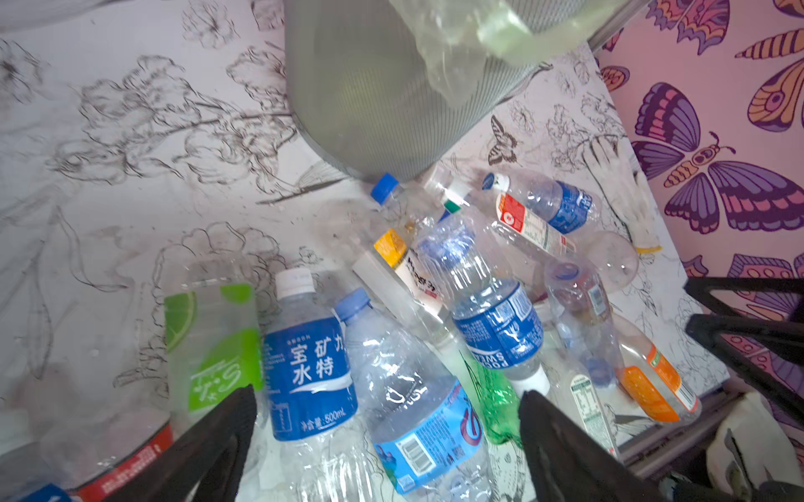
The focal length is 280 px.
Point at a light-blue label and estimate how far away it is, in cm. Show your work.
Pixel: (503, 333)
Opposite edges: (469, 349), (536, 314)
Apparent span = √((536 - 469)² + (349 - 314)²) = 76 px
Actual span ≈ 6.1 cm
Depth = focal length × actual span / apparent span = 280 × 6.1 / 76 = 22.5 cm
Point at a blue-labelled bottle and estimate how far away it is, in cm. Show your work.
Pixel: (422, 422)
Opposite edges: (366, 420), (457, 379)
Apparent span = √((457 - 366)² + (420 - 379)²) = 100 px
Actual span ≈ 9.0 cm
Depth = focal length × actual span / apparent span = 280 × 9.0 / 100 = 25.2 cm
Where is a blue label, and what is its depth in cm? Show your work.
Pixel: (308, 377)
Opposite edges: (267, 388), (349, 370)
Apparent span = √((349 - 267)² + (388 - 370)²) = 84 px
Actual span ≈ 5.9 cm
Depth = focal length × actual span / apparent span = 280 × 5.9 / 84 = 19.7 cm
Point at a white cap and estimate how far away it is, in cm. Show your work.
Pixel: (294, 279)
Opposite edges: (276, 286), (312, 278)
Apparent span = √((312 - 276)² + (286 - 278)²) = 37 px
Actual span ≈ 2.9 cm
Depth = focal length × actual span / apparent span = 280 × 2.9 / 37 = 21.9 cm
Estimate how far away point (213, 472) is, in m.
0.075
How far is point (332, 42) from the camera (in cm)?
20.4
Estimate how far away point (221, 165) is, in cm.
28.2
